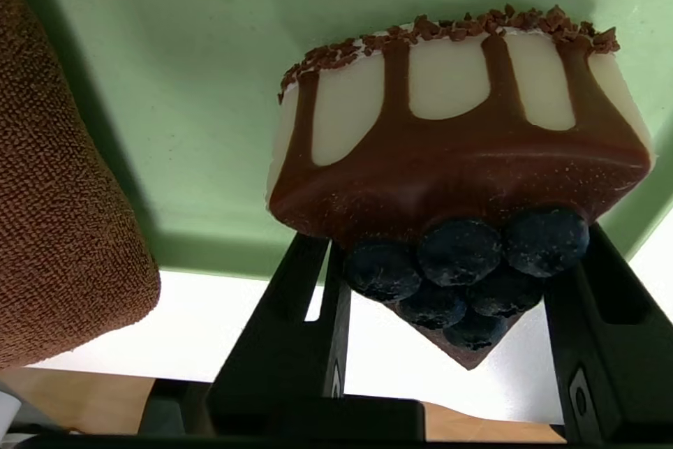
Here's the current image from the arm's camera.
Going straight from the tray at pixel 182,25 to the cake at pixel 464,146 covers 0.077 metres.
Measured across, the cake at pixel 464,146 comes to 0.071 metres.
